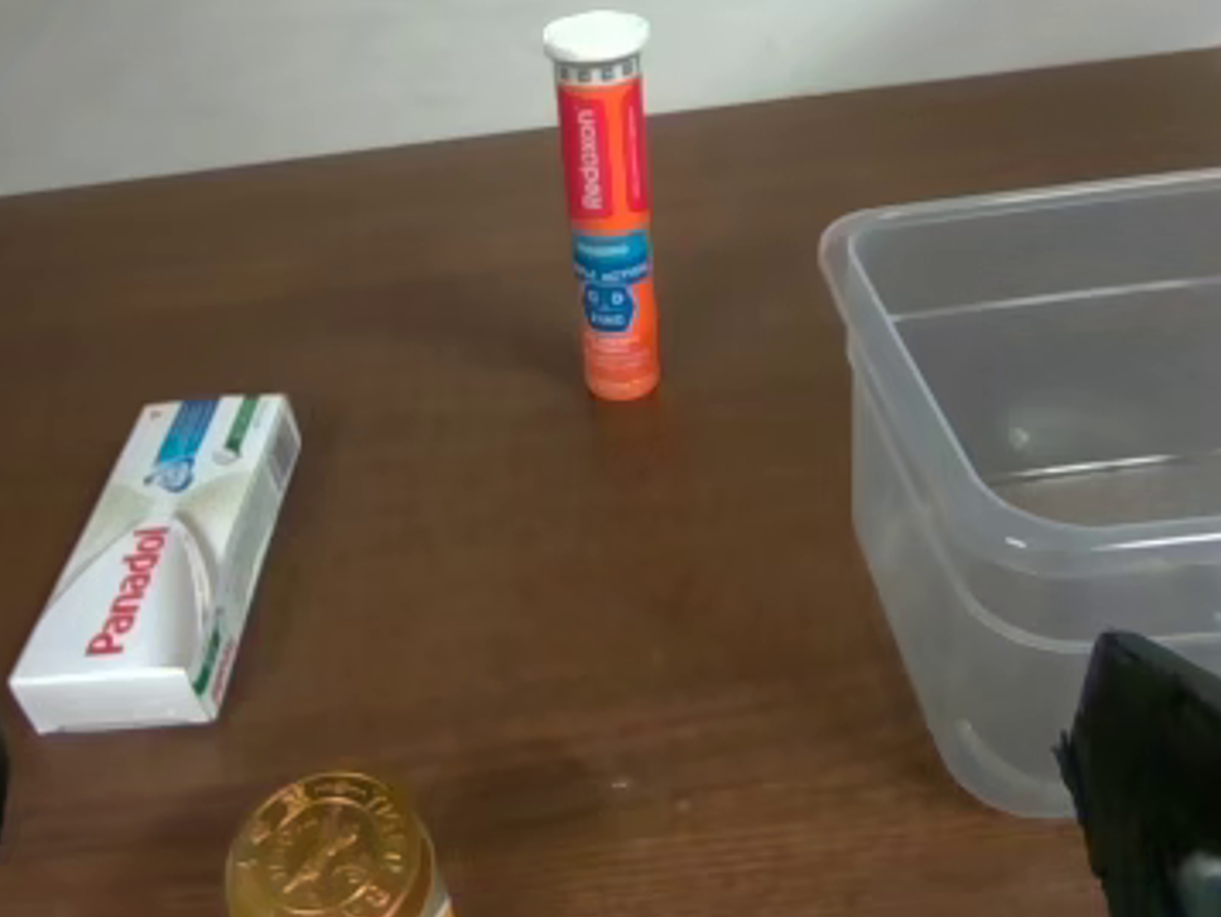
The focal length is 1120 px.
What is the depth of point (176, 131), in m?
0.61
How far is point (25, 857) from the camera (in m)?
0.27
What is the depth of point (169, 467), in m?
0.36
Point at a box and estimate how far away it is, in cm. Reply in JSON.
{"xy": [128, 651], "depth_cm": 29.5}
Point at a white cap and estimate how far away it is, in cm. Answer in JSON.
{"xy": [600, 35], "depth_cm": 34.1}
